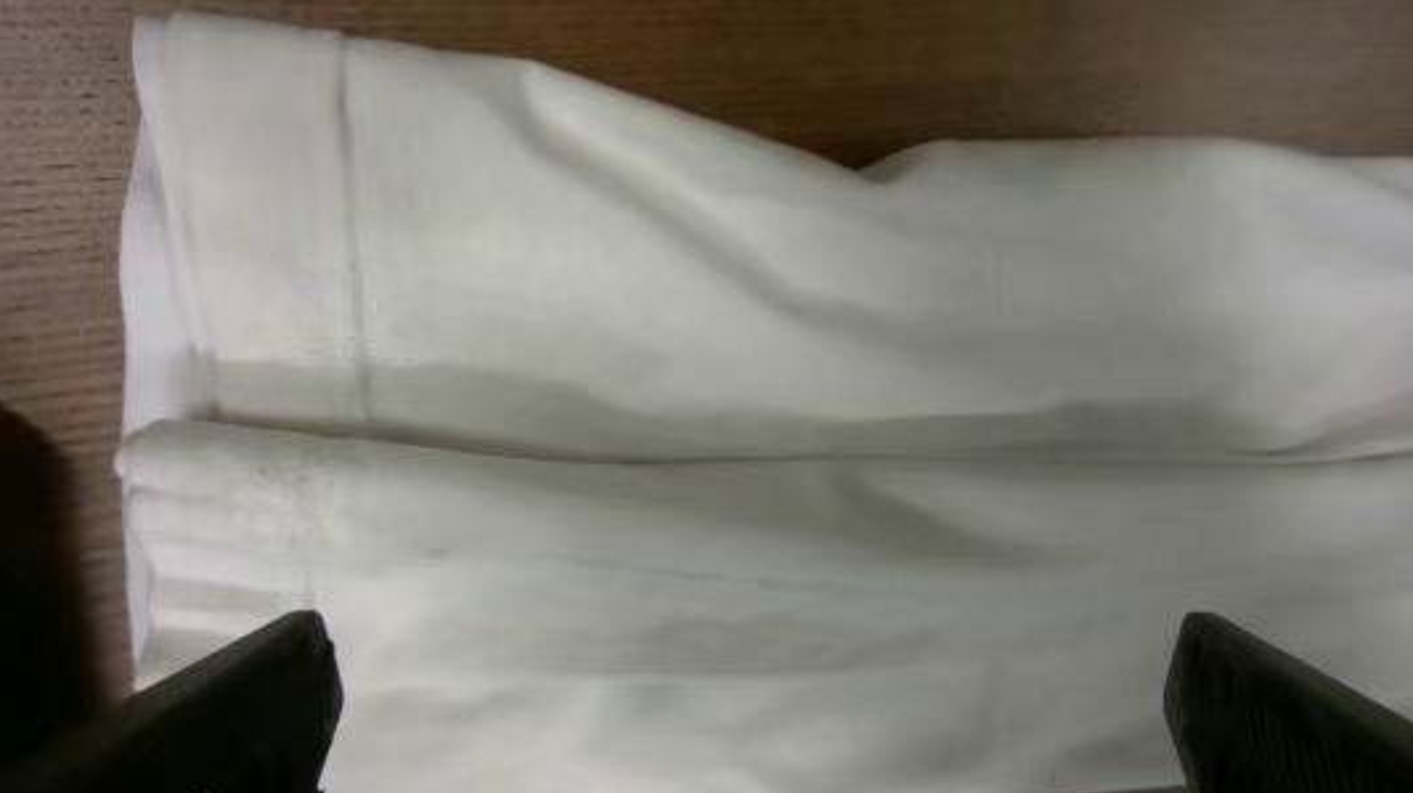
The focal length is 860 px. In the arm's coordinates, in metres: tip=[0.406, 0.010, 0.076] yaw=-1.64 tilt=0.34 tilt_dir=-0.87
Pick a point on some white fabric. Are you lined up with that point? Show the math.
White fabric: at (1067, 362)
Spot straight below the gripper: (653, 420)
Gap right in the picture ≈ 0.098 m
Gap up in the picture ≈ 0.008 m
Picture right, in the arm's axes = (cos(yaw), sin(yaw)) = (cos(-1.64), sin(-1.64)) = (-0.069, -0.998)
Picture up, in the arm's axes = (-sin(yaw), cos(yaw)) = (0.998, -0.069)
Move = gap right × picture right + gap up × picture up = 0.098 × (-0.069, -0.998) + 0.008 × (0.998, -0.069) = (0.001, -0.098) m
Goal = tip + move = (0.406, 0.010) + (0.001, -0.098) = (0.407, -0.088) m
Length of the move = √(0.001² + (-0.098)²) = 0.098 m
Lined up (within 0.02 m)? 0.098 ≥ 0.02, so no
